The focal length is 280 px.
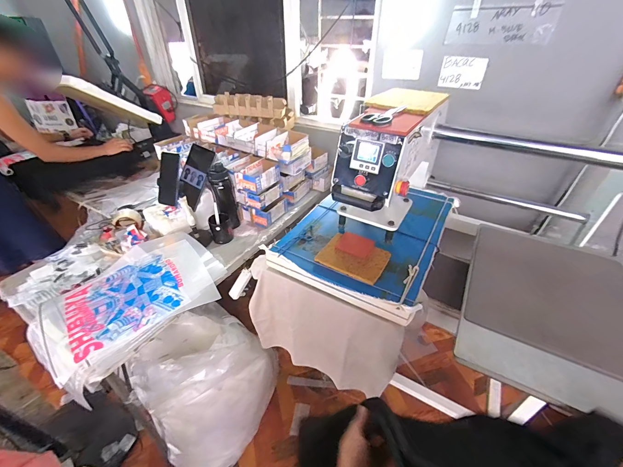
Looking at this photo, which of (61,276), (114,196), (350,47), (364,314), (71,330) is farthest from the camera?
(114,196)

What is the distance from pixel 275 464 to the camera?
1189 millimetres

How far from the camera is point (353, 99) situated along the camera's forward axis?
141.5 cm

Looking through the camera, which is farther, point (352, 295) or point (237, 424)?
point (237, 424)

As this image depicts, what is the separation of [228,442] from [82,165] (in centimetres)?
163.8

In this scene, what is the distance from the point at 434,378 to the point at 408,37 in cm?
156.5

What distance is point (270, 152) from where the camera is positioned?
1.21 metres

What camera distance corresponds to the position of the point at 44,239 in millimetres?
1611

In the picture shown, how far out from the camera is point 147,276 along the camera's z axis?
94.9 cm

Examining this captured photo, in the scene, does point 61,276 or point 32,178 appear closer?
point 61,276

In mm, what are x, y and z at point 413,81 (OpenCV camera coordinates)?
(438, -655, 1220)

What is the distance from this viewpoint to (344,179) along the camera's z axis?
2.330 ft

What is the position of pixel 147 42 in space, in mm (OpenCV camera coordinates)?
(-1111, -1291, 1923)

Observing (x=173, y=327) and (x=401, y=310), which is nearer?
(x=401, y=310)

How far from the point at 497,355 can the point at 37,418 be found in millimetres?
1864

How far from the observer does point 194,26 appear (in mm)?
1727

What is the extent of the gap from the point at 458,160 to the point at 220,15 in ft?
5.82

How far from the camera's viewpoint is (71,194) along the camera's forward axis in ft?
5.26

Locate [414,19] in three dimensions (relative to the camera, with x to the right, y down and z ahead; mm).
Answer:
(392, -811, 1077)

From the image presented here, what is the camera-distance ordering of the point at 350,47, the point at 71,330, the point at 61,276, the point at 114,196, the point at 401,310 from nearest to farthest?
1. the point at 401,310
2. the point at 71,330
3. the point at 61,276
4. the point at 350,47
5. the point at 114,196

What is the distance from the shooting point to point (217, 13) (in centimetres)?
182.7

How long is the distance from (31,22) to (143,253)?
6.893ft

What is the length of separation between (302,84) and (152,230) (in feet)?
3.51
